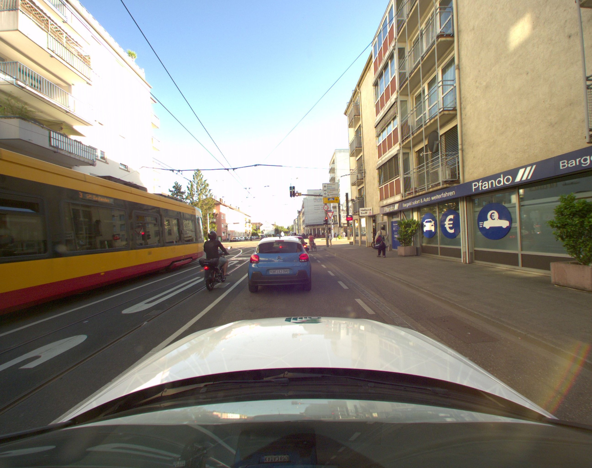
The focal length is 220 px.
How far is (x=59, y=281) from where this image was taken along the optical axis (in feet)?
16.1

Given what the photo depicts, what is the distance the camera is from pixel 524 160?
242 inches

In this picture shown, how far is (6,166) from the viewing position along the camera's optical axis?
162 inches

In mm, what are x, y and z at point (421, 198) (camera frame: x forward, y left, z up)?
(10140, -5575, 1564)

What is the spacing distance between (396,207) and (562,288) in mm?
8448

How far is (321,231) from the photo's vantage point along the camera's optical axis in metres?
70.5

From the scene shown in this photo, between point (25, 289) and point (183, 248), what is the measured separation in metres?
6.59

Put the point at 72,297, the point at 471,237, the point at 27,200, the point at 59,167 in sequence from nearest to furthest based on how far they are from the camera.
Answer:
the point at 27,200, the point at 59,167, the point at 72,297, the point at 471,237

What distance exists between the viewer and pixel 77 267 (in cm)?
534

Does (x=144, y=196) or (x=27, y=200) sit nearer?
(x=27, y=200)

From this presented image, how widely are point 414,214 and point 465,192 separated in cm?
407

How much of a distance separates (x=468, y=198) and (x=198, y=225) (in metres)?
13.0

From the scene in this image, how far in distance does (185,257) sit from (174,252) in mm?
1204

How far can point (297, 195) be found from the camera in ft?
76.0

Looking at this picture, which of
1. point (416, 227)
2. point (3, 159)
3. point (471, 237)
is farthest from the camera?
point (416, 227)

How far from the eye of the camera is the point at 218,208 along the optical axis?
69753mm

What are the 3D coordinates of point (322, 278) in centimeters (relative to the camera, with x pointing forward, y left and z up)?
(757, -78, -155)

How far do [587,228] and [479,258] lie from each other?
3.56m

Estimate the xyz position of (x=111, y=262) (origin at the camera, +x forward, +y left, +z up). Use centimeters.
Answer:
(640, 544, -84)

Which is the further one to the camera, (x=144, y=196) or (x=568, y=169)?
(x=144, y=196)

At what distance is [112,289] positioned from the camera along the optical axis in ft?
22.7

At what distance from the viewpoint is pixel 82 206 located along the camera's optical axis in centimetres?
557

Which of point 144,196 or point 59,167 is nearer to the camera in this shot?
point 59,167
